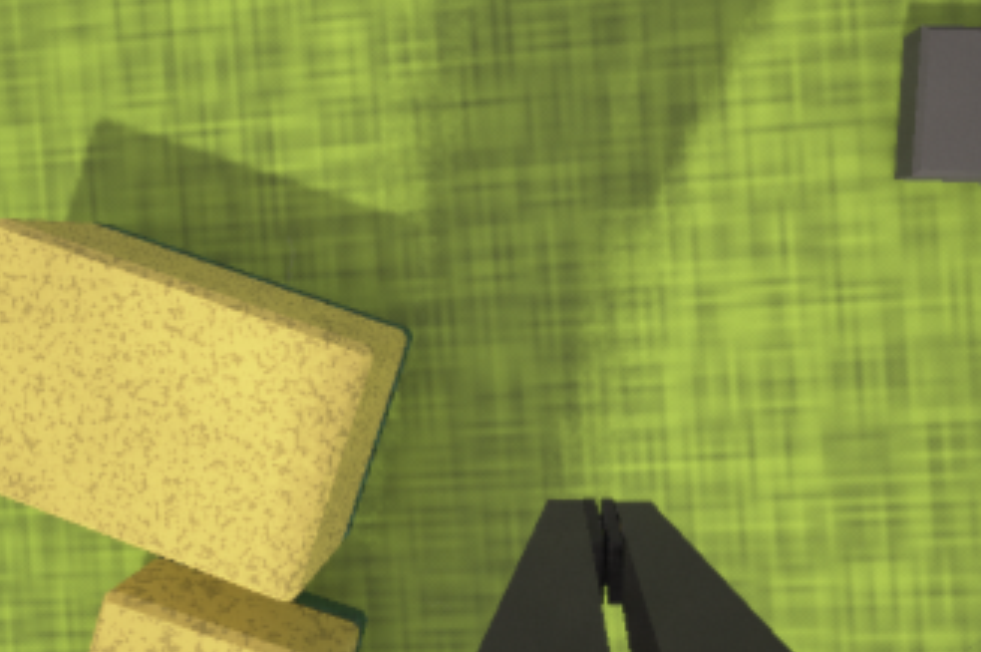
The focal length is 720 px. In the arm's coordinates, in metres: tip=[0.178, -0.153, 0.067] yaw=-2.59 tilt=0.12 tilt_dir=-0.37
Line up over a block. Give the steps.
Block: at (964, 103)
Going straight down, the gripper lands at: (594, 417)
Offset right in the image ≈ 0.089 m
Offset up in the image ≈ 0.082 m
Image right, in the arm's axes = (cos(yaw), sin(yaw)) = (cos(-2.59), sin(-2.59)) = (-0.852, -0.524)
Image up, in the arm's axes = (-sin(yaw), cos(yaw)) = (0.524, -0.852)
Move = offset right × image right + offset up × image up = 0.089 × (-0.852, -0.524) + 0.082 × (0.524, -0.852) = (-0.033, -0.116) m
Goal = tip + move = (0.178, -0.153) + (-0.033, -0.116) = (0.145, -0.269) m
Distance to move = √((-0.033)² + (-0.116)²) = 0.121 m
Lined up before the move (within 0.02 m)? 0.121 ≥ 0.02, so no
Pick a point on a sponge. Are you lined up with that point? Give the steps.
Sponge: at (165, 399)
Going straight down, the gripper lands at: (594, 417)
Offset right in the image ≈ -0.098 m
Offset up in the image ≈ 0.012 m
Image right, in the arm's axes = (cos(yaw), sin(yaw)) = (cos(-2.59), sin(-2.59)) = (-0.852, -0.524)
Image up, in the arm's axes = (-sin(yaw), cos(yaw)) = (0.524, -0.852)
Move = offset right × image right + offset up × image up = -0.098 × (-0.852, -0.524) + 0.012 × (0.524, -0.852) = (0.090, 0.041) m
Goal = tip + move = (0.178, -0.153) + (0.090, 0.041) = (0.268, -0.112) m
Distance to move = √(0.090² + 0.041²) = 0.099 m
Lined up (within 0.02 m)? 0.099 ≥ 0.02, so no
